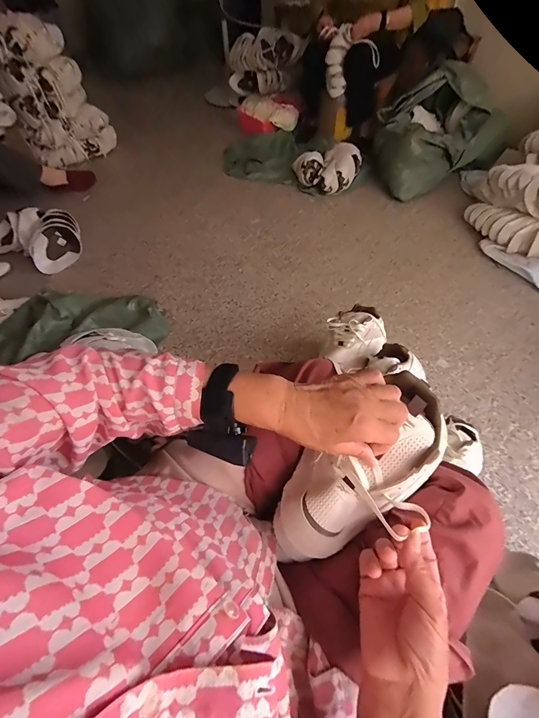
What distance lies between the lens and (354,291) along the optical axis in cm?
114.4

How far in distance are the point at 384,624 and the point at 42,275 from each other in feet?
4.667

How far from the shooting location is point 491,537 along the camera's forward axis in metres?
0.340

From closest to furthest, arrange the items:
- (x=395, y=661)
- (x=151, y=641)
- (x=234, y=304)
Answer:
(x=151, y=641), (x=395, y=661), (x=234, y=304)

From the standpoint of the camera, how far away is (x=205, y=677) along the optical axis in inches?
7.32

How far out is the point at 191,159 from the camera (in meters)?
1.442

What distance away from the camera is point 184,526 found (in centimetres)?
29.2

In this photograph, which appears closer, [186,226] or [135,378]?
[135,378]

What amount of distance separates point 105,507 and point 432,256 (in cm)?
137.4

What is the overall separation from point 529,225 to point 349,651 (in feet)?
4.808

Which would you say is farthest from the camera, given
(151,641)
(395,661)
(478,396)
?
(478,396)

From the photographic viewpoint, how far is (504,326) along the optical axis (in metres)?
1.066

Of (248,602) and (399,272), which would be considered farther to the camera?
(399,272)

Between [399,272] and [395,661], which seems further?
[399,272]

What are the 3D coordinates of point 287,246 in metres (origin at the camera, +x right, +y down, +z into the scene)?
(0.073, -0.459, 1.276)

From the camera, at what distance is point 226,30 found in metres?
1.824

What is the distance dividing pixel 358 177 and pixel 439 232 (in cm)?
47.4

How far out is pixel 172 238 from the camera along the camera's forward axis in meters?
1.286

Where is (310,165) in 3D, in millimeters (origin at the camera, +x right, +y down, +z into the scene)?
(183, -872, 1409)

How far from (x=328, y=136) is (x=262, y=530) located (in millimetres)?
1903

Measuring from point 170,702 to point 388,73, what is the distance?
2.226 meters

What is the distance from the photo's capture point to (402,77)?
159.4cm

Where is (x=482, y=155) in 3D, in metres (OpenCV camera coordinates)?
(0.993, -0.949, 1.462)
